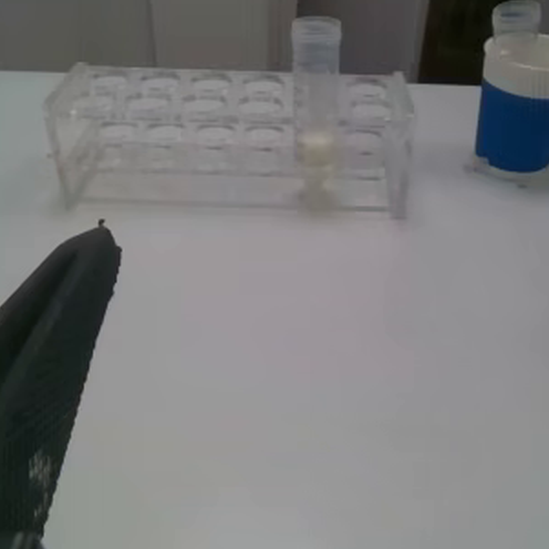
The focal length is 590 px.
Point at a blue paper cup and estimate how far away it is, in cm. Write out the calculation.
Position in the image: (538, 72)
Opposite edges: (529, 174), (543, 36)
Span in pixels = √((543 - 529)² + (174 - 36)²) = 139 px
Real span ≈ 9.9 cm
Distance from the camera = focal length · real span / span in pixels = 590 · 9.9 / 139 = 42.0 cm
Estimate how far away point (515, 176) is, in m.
0.46
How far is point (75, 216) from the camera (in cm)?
40.6
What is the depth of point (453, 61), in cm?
255.3
